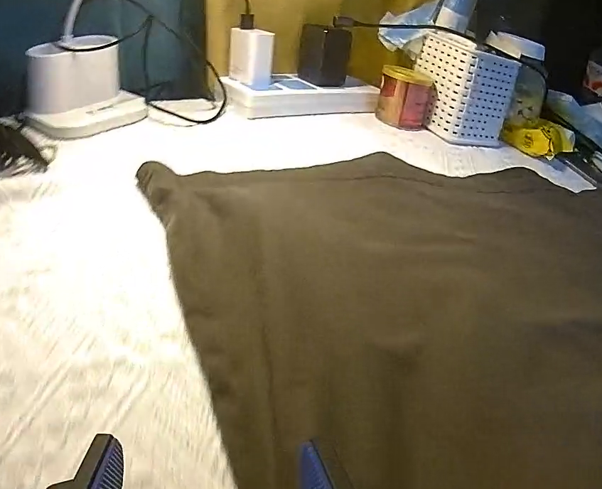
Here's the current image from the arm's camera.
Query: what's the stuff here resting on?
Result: It's all on a surface covered with a white, wrinkled cloth.
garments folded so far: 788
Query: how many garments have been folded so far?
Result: 788 garments have been folded so far.
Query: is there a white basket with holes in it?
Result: Yes, a white perforated basket is at the back, right of center.
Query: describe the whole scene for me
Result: A large piece of dark olive-brown fabric is spread over a white-covered surface, with two gripper tips showing at the bottom edge. Along the back are a power strip with a white and a black adapter plugged in, a small red container with a yellow lid, a white perforated basket and some loose cables. A white device with a rounded body sits at the back left.
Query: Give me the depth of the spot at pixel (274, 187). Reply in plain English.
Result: The distance between the camera and the spot at pixel (274, 187) comes out to 285 millimeters.
